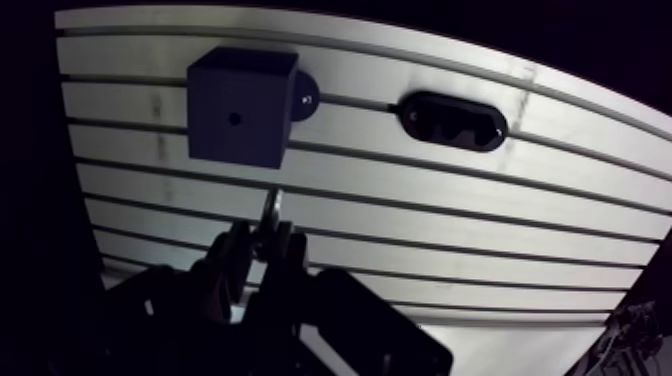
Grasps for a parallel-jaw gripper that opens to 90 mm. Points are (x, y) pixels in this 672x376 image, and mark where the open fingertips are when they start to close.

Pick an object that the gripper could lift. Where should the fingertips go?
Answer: [[449, 150], [458, 91]]

